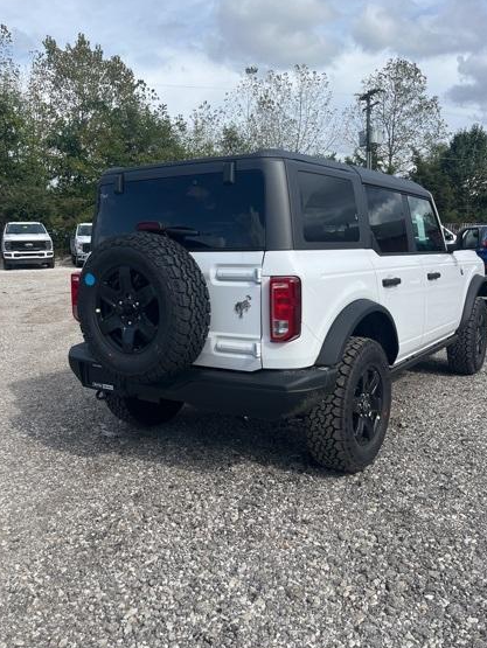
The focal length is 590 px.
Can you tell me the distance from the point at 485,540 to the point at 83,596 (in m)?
1.94

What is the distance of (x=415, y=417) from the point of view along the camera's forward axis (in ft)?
15.6

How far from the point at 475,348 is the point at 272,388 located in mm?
3621

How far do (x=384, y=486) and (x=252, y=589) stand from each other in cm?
125

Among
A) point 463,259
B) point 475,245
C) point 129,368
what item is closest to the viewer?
point 129,368

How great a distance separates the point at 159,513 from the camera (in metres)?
3.26

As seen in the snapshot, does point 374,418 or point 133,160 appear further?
point 133,160

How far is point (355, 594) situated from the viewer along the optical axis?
2.53 m

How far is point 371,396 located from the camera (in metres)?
3.81

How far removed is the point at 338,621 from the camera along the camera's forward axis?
2.36m

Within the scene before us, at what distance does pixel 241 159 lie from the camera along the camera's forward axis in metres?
3.36

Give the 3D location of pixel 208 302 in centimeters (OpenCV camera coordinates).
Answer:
(-20, -12, 329)

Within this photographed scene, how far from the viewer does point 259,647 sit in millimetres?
2236

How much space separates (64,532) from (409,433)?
8.41 feet

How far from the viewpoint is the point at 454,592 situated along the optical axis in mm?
2517

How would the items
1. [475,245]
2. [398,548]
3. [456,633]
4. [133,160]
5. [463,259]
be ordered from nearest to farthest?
[456,633] < [398,548] < [463,259] < [475,245] < [133,160]

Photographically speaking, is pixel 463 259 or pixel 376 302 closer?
pixel 376 302

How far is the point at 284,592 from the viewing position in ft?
8.40

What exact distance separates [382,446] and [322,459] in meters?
0.77

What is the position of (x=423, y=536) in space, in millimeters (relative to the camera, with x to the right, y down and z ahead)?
(910, 1075, 2950)

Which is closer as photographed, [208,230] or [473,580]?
[473,580]

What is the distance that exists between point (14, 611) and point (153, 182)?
2.51 metres

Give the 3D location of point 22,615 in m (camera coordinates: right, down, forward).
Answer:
(-0.92, 1.22, 2.45)
